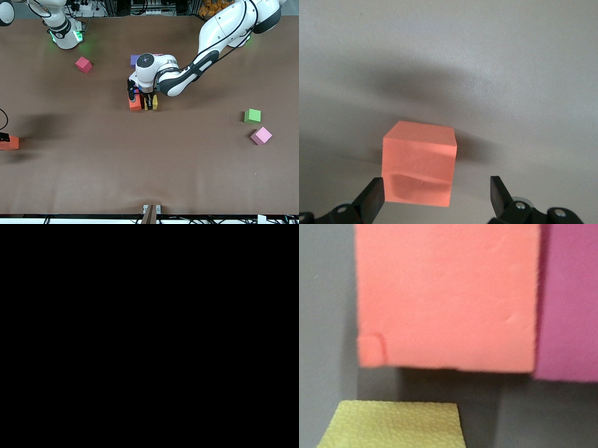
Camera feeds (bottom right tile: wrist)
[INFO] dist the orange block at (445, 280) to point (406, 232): 2 centimetres
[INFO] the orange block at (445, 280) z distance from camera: 11 centimetres
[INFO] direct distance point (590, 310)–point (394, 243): 7 centimetres
